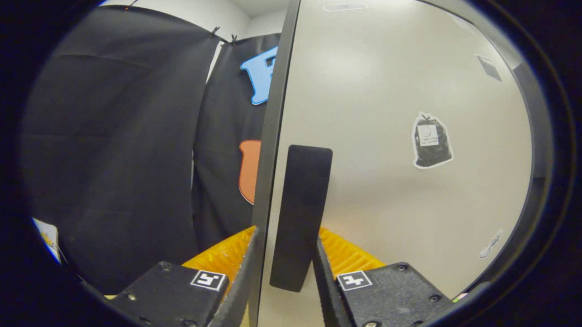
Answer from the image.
> Give a pixel on the black vertical door handle, and its distance along the optical axis in centimetres.
column 300, row 205, 13.5 cm
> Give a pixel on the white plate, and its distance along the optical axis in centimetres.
Not in the image
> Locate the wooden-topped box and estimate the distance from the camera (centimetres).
Not found
